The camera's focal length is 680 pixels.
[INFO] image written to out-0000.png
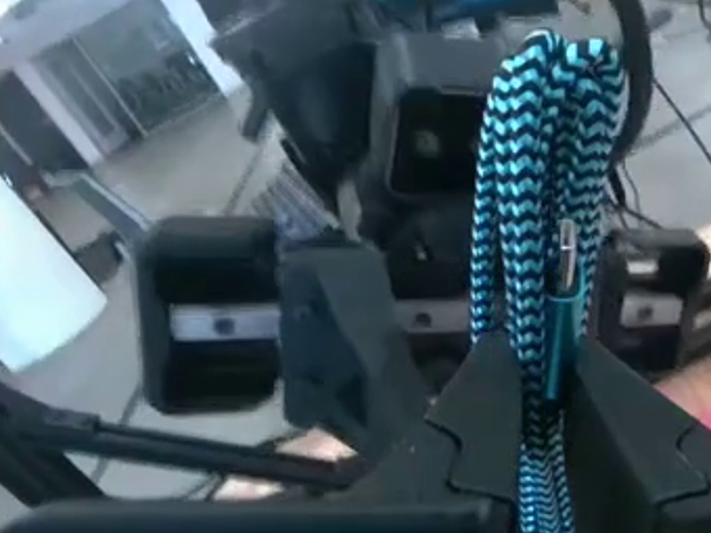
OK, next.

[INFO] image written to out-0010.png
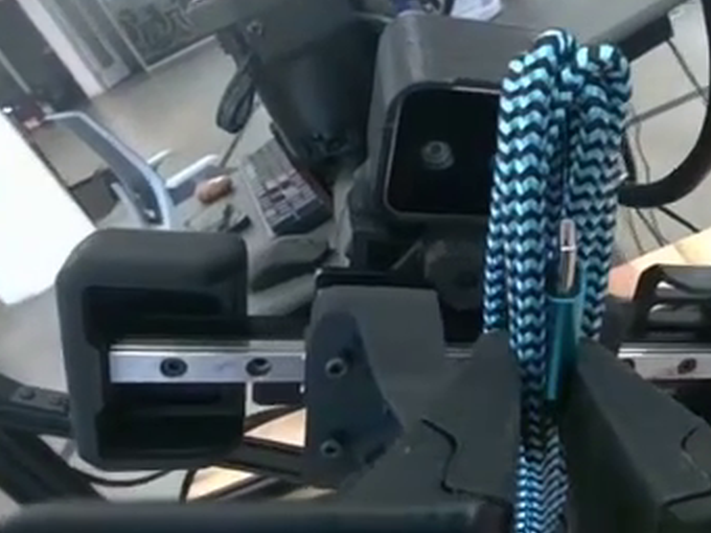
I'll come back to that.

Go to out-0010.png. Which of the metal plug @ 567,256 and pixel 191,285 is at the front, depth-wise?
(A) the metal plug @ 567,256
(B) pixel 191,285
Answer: A
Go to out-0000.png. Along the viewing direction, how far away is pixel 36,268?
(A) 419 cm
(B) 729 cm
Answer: A
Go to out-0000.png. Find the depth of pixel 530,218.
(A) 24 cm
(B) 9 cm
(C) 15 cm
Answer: B
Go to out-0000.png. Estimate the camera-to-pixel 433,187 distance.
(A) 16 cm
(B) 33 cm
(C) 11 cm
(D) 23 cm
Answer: D
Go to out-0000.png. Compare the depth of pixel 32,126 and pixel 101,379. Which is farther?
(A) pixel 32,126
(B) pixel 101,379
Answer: A
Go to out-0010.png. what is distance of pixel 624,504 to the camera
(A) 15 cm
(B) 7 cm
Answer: B
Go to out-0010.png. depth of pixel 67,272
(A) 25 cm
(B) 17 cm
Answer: B
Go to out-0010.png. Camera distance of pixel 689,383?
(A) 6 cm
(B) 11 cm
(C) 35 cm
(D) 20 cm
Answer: D
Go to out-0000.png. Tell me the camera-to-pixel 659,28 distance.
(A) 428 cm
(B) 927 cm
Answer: A
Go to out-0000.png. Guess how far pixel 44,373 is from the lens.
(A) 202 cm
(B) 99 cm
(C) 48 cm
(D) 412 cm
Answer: D
